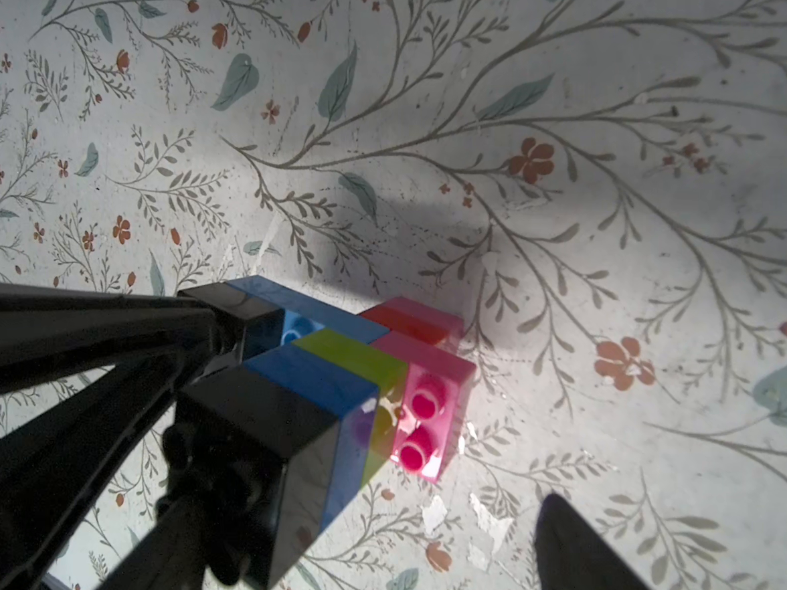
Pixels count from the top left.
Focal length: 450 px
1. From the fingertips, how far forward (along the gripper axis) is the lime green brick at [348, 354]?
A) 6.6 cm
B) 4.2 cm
B)
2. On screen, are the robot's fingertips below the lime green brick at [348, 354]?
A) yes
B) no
A)
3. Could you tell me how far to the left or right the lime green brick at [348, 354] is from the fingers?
1.0 cm to the left
